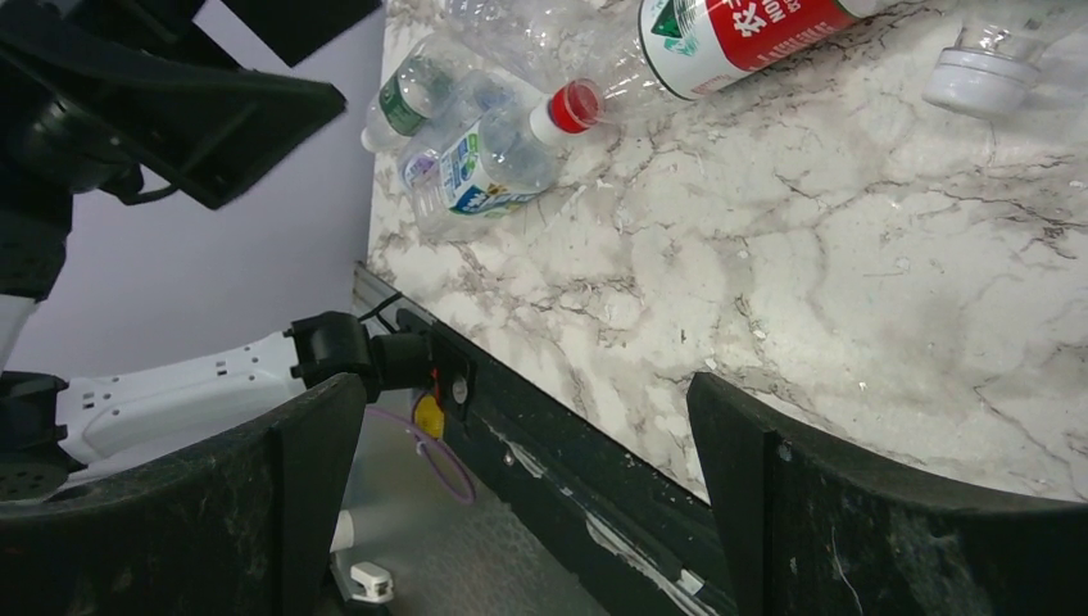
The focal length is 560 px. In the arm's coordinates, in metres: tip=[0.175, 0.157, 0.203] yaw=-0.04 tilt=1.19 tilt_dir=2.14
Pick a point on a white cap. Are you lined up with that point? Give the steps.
White cap: pixel (980, 84)
Where the gripper would land if lowered straight down: (867, 346)
Error right in the image ≈ 0.057 m
Error up in the image ≈ 0.095 m
Image right, in the arm's axes = (cos(yaw), sin(yaw)) = (cos(-0.04), sin(-0.04)) = (0.999, -0.040)
Image up, in the arm's axes = (-sin(yaw), cos(yaw)) = (0.040, 0.999)
Move = error right · image right + error up · image up = 0.057 · (0.999, -0.040) + 0.095 · (0.040, 0.999) = (0.061, 0.093) m
Goal = tip + move = (0.175, 0.157) + (0.061, 0.093) = (0.236, 0.250) m
Length of the move = √(0.061² + 0.093²) = 0.111 m
Lined up (within 0.02 m)? 0.111 ≥ 0.02, so no
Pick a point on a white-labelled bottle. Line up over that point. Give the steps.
White-labelled bottle: pixel (497, 170)
Where the gripper would land if lowered straight down: (867, 346)
Error right in the image ≈ -0.237 m
Error up in the image ≈ 0.123 m
Image right, in the arm's axes = (cos(yaw), sin(yaw)) = (cos(-0.04), sin(-0.04)) = (0.999, -0.040)
Image up, in the arm's axes = (-sin(yaw), cos(yaw)) = (0.040, 0.999)
Move = error right · image right + error up · image up = -0.237 · (0.999, -0.040) + 0.123 · (0.040, 0.999) = (-0.232, 0.132) m
Goal = tip + move = (0.175, 0.157) + (-0.232, 0.132) = (-0.057, 0.289) m
Length of the move = √((-0.232)² + 0.132²) = 0.267 m
Lined up already (within 0.02 m)? 0.267 ≥ 0.02, so no
